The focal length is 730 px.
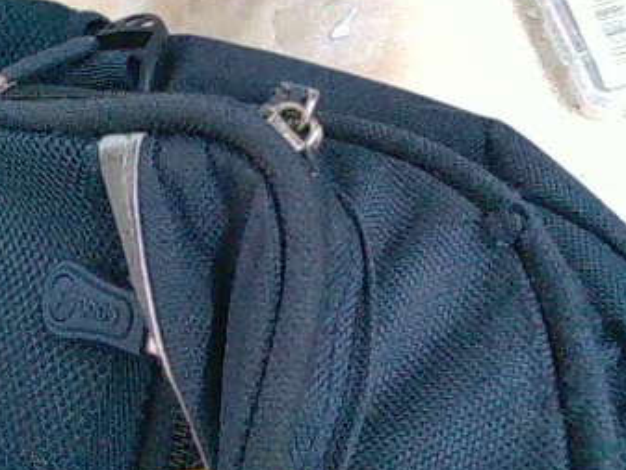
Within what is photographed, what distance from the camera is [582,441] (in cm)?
10.3

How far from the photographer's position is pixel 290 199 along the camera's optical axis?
93 mm

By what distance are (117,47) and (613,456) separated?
17.2 centimetres

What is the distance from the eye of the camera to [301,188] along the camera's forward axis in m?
0.094

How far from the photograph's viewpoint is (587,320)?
0.362 feet

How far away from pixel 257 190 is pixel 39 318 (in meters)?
0.051

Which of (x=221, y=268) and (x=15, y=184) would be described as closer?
(x=221, y=268)

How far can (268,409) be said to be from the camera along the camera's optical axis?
0.079 metres

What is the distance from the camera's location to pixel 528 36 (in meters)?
0.280

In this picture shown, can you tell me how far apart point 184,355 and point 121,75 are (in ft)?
0.425

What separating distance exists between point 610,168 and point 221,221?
18.7 cm

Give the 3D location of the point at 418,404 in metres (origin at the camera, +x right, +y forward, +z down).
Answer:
(0.015, 0.104, 0.024)

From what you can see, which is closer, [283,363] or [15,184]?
[283,363]

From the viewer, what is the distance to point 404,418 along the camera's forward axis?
10.3 cm

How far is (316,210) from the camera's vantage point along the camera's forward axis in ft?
0.306

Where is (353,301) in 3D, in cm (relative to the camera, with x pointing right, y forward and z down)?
(0.6, 10.7, 1.0)

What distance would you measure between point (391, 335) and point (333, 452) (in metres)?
0.019

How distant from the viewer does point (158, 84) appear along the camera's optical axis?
0.204m

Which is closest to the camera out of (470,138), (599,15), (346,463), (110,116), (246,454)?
(246,454)

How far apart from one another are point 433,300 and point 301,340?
3.3cm

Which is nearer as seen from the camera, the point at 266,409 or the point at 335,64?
the point at 266,409

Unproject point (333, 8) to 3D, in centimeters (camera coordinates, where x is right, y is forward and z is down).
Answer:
(0.8, 30.2, -9.2)

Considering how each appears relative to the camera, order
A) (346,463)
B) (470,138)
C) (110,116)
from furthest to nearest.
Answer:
1. (470,138)
2. (110,116)
3. (346,463)
